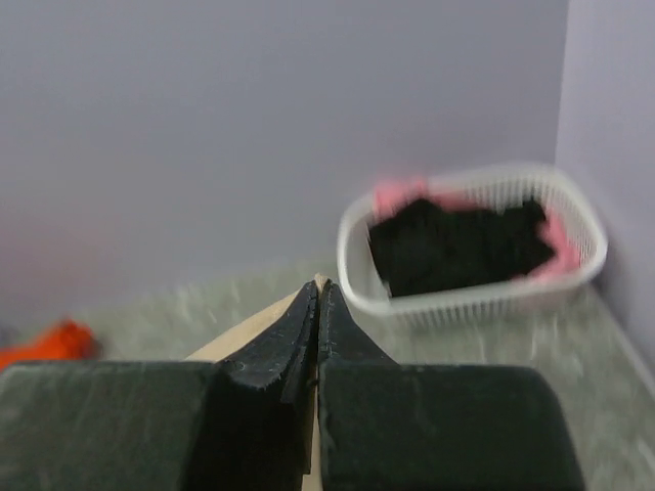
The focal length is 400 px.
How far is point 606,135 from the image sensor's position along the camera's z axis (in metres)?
0.48

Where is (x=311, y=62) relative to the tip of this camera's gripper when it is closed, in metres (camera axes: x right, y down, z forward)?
(-0.027, -0.259, 0.384)

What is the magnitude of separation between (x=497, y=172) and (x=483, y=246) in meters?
0.14

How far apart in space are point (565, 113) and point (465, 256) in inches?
9.83

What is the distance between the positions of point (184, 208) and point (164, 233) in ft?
0.25

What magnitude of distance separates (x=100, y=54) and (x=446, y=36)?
0.45 meters

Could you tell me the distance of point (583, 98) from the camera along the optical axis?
0.52 m

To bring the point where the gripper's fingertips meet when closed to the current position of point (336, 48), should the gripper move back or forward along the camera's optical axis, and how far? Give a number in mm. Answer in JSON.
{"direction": "forward", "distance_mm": 373}

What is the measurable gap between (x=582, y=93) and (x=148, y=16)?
55.4 centimetres

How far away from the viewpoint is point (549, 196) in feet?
2.06

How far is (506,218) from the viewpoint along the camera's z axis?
64.2 cm

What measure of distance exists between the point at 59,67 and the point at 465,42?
1.749 feet

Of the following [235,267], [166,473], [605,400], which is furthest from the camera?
[235,267]

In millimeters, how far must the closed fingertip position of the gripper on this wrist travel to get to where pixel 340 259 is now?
479

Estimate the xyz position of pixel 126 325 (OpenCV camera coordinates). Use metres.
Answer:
(-0.416, 0.164, 0.794)

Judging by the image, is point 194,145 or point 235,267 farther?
point 235,267

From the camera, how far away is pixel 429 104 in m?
0.58

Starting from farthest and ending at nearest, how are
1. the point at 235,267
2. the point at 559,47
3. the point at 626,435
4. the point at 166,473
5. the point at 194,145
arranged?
1. the point at 235,267
2. the point at 194,145
3. the point at 559,47
4. the point at 626,435
5. the point at 166,473

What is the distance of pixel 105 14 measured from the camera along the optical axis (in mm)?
485

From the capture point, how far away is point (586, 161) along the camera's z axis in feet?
1.79

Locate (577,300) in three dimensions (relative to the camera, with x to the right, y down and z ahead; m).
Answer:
(0.340, 0.080, 0.561)

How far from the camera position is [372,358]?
0.08 m

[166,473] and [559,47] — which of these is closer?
[166,473]

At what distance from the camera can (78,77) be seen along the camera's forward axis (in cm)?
53.3

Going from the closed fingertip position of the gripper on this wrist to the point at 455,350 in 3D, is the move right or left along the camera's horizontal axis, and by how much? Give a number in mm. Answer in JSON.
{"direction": "right", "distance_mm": 173}

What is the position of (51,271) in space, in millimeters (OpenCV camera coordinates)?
(-555, 55, 778)
